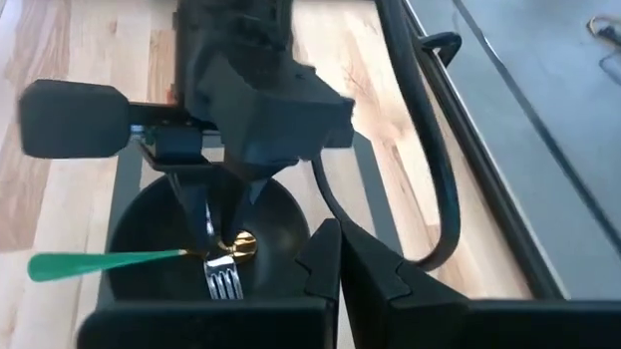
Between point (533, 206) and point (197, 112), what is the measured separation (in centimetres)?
197.3

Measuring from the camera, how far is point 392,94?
487 millimetres

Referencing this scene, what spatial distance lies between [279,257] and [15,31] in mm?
449

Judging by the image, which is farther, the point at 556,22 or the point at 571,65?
the point at 556,22

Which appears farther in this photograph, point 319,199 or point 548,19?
point 548,19

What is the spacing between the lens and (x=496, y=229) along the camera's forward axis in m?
0.395

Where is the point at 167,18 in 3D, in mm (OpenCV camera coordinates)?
(-211, -231, 482)

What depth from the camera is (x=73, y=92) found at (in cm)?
14.3

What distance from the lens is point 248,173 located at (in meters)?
0.195

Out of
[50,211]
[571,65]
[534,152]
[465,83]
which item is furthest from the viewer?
[571,65]

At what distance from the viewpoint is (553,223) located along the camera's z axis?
1.667 meters

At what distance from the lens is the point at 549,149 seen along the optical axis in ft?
6.424

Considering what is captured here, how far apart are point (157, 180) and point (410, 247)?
0.265m

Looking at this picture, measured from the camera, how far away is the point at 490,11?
269.9 cm

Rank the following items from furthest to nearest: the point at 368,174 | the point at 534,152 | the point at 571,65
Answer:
the point at 571,65 → the point at 534,152 → the point at 368,174

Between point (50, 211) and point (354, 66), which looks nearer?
point (50, 211)

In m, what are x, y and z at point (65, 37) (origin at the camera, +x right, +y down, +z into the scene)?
(-0.321, -0.180, 0.425)

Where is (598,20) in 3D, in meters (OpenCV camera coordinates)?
(2.589, -1.385, 2.943)

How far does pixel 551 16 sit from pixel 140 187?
366.9cm

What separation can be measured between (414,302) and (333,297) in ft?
0.046

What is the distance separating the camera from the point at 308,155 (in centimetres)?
15.6

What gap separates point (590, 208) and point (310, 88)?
2232mm

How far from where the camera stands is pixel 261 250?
0.309 m
